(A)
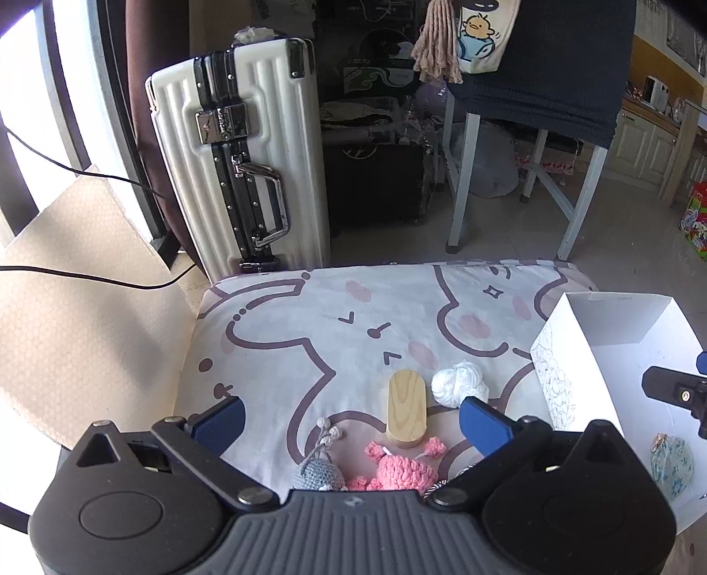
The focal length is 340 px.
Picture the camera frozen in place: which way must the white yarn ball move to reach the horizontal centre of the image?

left

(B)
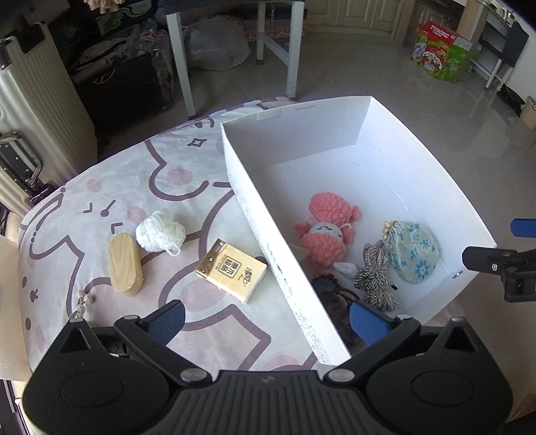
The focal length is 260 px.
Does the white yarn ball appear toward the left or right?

left

